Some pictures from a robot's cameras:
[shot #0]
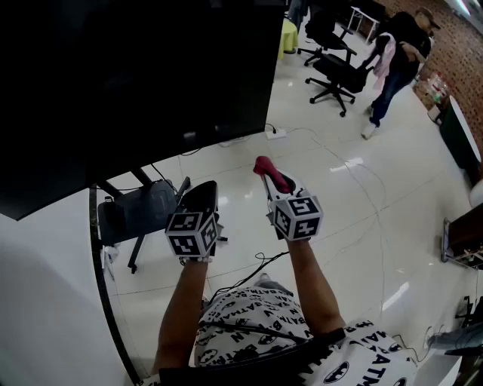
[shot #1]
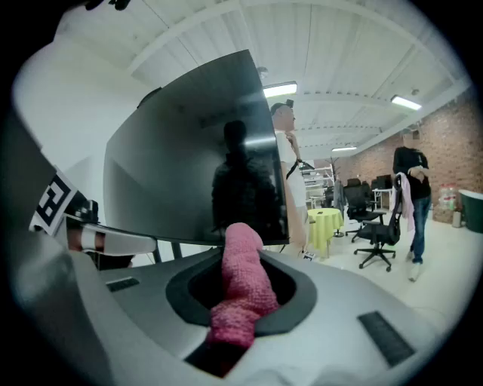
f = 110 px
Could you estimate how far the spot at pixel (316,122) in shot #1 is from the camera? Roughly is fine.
2498 millimetres.
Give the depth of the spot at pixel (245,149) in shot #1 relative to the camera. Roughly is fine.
283 millimetres.
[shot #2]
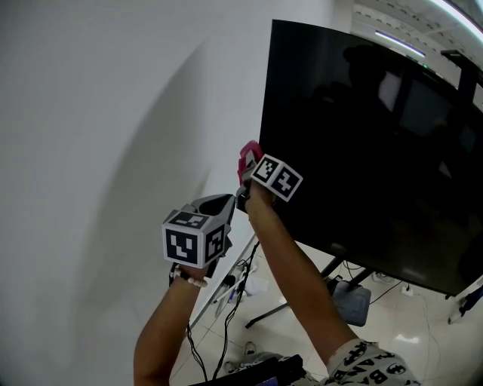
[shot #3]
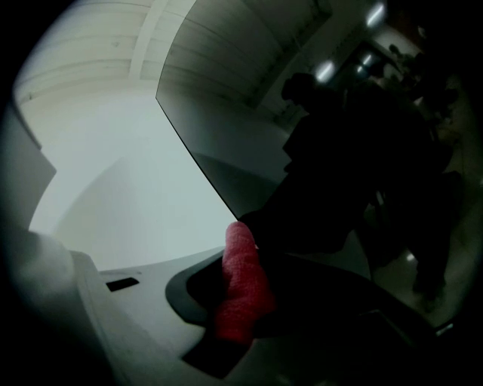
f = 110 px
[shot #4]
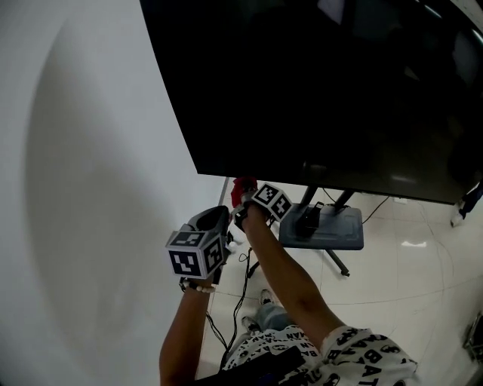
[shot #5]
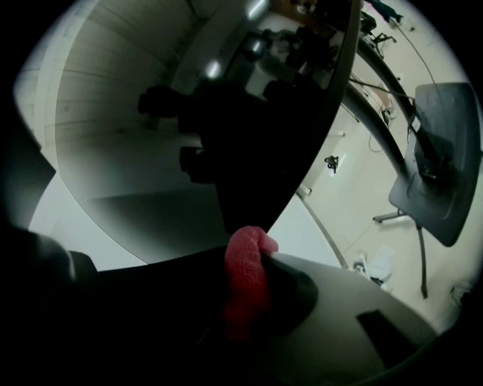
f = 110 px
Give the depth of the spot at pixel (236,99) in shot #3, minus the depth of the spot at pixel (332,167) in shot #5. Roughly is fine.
399 millimetres.
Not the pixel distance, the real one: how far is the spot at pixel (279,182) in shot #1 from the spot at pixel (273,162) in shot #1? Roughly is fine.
51 millimetres.
